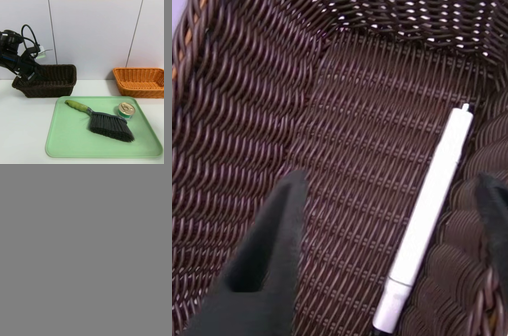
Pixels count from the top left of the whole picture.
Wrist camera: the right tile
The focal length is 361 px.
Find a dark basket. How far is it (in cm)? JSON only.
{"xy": [189, 176], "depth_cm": 21.3}
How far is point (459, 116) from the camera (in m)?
0.233
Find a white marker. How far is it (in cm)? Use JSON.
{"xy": [426, 214], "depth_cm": 23.6}
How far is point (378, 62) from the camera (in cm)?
26.1
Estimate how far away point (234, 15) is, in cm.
20.1
